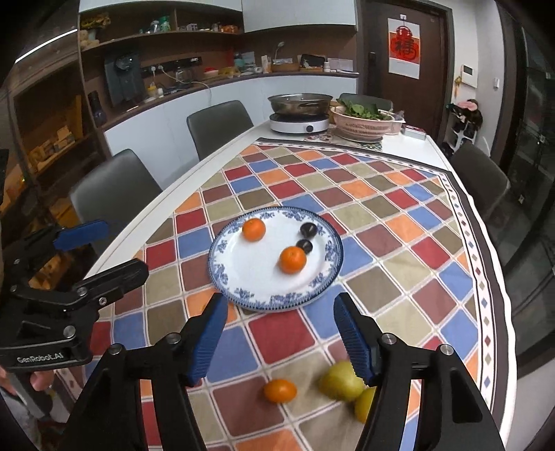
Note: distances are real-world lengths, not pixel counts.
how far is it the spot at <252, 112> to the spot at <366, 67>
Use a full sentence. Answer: A straight line from the spot at <252, 112> to the spot at <366, 67> would be 125.9 cm long.
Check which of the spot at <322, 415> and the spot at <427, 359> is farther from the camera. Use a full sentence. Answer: Of the spot at <322, 415> and the spot at <427, 359>, the more remote from the camera is the spot at <322, 415>.
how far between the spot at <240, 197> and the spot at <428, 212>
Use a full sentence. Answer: The direct distance between the spot at <240, 197> and the spot at <428, 212> works out to 44.2 cm.
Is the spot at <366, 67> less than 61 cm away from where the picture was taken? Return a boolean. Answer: false
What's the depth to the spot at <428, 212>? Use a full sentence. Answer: From the lens, the spot at <428, 212> is about 40.7 cm away.
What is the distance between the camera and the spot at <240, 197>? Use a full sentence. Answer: From where the picture was taken, the spot at <240, 197> is about 48.4 cm away.
